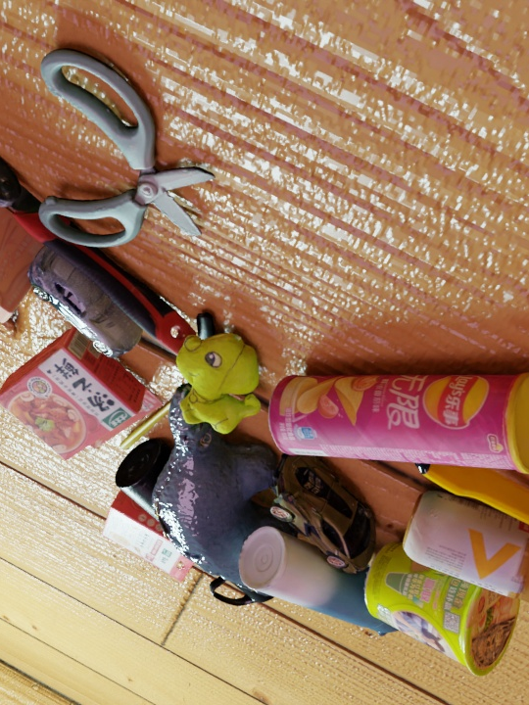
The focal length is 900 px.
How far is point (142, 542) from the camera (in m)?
1.144
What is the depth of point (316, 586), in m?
0.898
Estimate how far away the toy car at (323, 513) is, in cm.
87.6
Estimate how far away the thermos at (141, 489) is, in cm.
103.9
